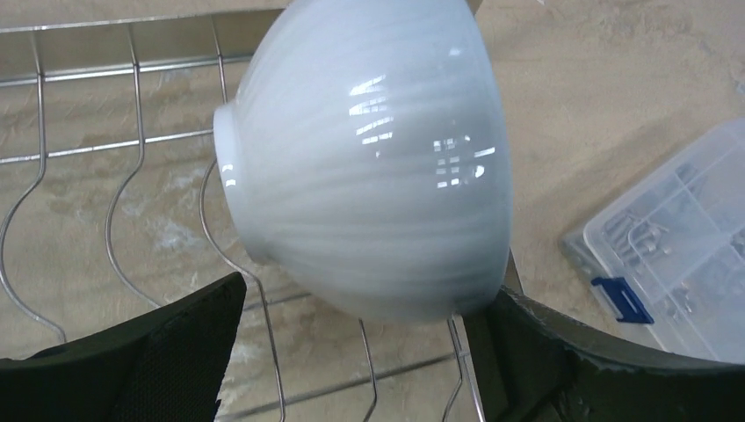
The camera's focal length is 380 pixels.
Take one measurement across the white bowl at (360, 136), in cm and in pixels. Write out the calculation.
Actual size ≈ 7.3 cm
Opposite edges: (218, 160), (509, 160)
Apparent size = 509 - 218 = 291 px
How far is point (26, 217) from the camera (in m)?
0.20
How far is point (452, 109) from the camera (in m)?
0.08
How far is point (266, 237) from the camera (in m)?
0.10
